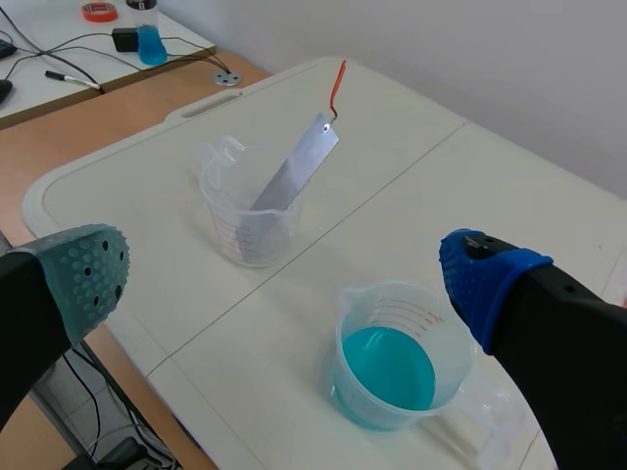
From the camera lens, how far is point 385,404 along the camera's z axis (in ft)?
0.751

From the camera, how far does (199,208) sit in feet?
1.376

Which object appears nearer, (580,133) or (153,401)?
(153,401)

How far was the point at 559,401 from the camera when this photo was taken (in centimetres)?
7.4

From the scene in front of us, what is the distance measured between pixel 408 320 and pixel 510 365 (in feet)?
0.712

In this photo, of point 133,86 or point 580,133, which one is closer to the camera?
point 580,133

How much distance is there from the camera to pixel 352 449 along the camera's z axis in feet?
0.936

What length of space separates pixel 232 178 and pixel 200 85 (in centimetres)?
69.0

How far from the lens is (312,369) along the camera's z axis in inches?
12.64

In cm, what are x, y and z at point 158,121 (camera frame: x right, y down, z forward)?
(-35.5, -24.5, 84.1)

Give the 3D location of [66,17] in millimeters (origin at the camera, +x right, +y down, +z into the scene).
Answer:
(-718, -613, 1072)

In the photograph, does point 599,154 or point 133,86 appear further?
point 133,86

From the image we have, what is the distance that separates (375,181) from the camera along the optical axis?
0.481m

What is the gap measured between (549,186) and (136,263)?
0.514 meters

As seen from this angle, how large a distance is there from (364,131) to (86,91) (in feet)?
2.322

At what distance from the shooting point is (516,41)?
23.78 inches

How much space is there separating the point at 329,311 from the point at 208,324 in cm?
11.0

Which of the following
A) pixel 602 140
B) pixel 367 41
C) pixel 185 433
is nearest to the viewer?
pixel 185 433

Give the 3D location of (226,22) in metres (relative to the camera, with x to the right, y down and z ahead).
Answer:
(-0.246, -0.562, 1.012)

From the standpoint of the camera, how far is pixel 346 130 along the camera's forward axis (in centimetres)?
54.1

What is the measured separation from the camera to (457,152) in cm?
53.5

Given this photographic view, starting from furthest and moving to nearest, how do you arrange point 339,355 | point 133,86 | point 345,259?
1. point 133,86
2. point 345,259
3. point 339,355

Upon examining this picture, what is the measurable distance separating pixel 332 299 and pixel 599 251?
0.330m
